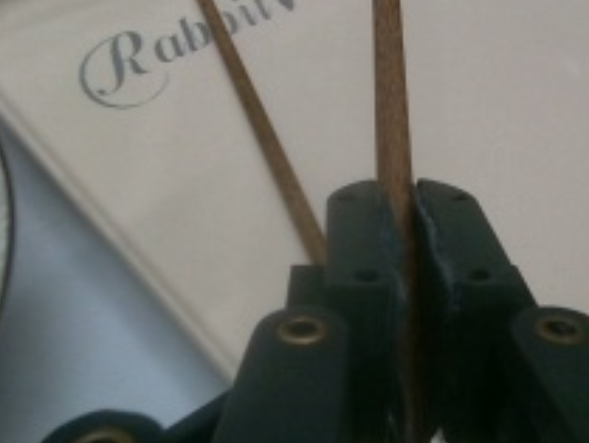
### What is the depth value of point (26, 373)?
Maybe 16.0 centimeters.

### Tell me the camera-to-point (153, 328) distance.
It's 17.3 centimeters away.

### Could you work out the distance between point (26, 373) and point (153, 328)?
Around 3.2 centimeters, point to point.

